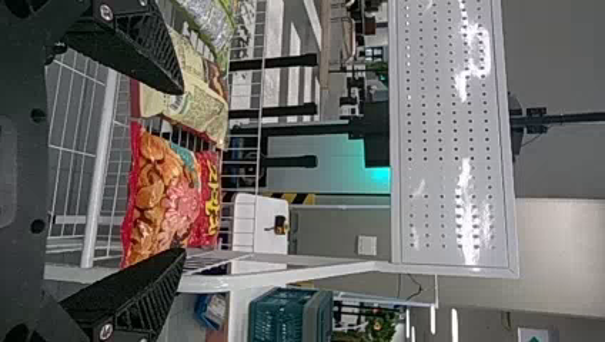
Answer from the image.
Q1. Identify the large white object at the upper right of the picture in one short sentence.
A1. It is a white perforated panel.

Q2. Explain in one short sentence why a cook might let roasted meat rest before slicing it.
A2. Resting helps the meat keep more of its juices when it is cut.

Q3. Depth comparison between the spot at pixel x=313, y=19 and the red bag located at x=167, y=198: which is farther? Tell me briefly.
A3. The spot at pixel x=313, y=19 is the farther one.

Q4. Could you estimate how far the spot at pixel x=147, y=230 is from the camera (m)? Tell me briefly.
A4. Approximately 0.4 meters.

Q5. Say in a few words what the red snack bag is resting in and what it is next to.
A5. In a white wire basket, next to a beige bag.

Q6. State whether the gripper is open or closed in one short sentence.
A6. The gripper is open.

